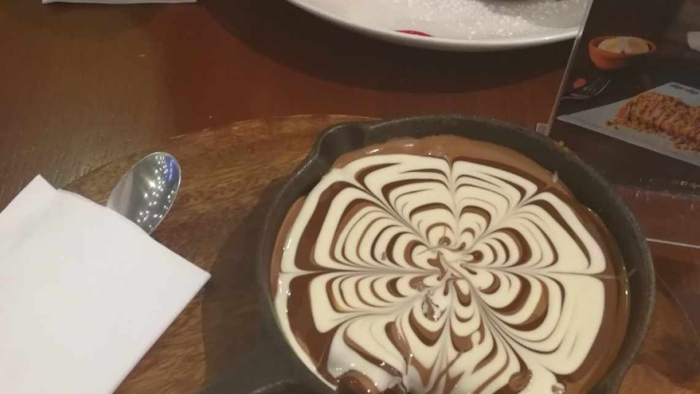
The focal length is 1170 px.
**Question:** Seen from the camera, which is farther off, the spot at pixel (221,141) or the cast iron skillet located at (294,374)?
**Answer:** The spot at pixel (221,141) is further away.

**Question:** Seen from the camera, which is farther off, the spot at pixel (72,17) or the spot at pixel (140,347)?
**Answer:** The spot at pixel (72,17) is further away.

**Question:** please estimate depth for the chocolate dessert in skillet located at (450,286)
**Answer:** It's roughly 46.7cm from the lens.

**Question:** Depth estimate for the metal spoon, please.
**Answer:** Around 49.9cm.

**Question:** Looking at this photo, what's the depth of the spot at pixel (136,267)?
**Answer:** That's 47.5cm.

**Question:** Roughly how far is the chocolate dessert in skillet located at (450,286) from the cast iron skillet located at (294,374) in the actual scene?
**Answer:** About 8.9cm apart.

